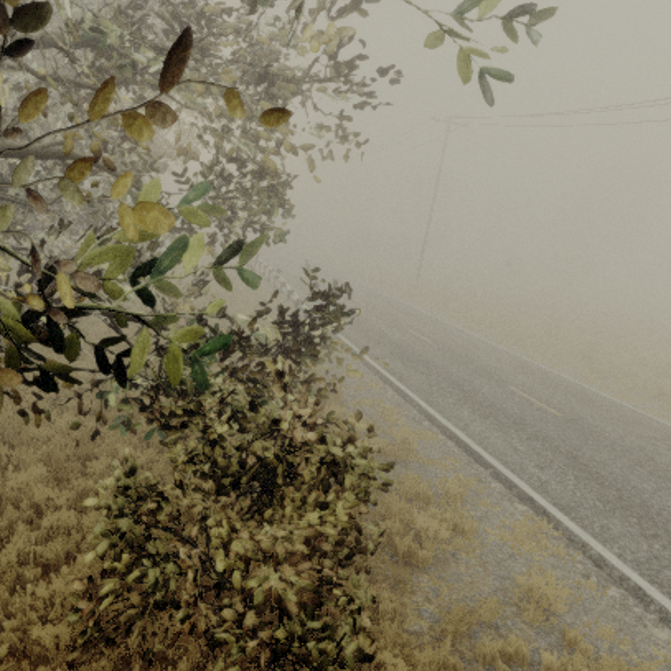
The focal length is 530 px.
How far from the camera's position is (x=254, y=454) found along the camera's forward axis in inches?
185

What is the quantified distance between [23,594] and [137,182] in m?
6.47

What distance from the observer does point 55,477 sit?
8.18 meters

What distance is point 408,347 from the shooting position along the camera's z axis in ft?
66.8

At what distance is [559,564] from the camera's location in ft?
27.7

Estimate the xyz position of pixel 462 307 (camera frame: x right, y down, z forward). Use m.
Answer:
(7.20, -1.56, 31.91)

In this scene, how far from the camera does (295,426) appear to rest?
15.6 feet

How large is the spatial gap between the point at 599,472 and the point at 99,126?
11931 millimetres

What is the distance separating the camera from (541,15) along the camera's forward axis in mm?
2770

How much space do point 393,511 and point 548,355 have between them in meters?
17.3

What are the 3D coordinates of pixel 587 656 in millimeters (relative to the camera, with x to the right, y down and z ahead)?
(2999, 3894, 6588)

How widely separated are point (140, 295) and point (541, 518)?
29.3 ft

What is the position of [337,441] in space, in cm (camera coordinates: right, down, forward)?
(-1, 97, 481)

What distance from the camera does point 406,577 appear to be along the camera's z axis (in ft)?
23.1

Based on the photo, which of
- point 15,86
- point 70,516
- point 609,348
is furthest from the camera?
point 609,348

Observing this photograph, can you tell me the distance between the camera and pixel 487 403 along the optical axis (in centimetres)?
1508

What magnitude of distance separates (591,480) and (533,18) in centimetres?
1036

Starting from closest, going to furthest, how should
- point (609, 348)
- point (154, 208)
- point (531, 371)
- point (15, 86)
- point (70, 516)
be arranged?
point (154, 208)
point (70, 516)
point (15, 86)
point (531, 371)
point (609, 348)

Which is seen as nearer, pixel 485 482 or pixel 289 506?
pixel 289 506

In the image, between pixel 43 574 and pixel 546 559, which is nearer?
pixel 43 574

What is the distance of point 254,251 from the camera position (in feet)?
6.69

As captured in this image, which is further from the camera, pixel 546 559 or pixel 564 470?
pixel 564 470
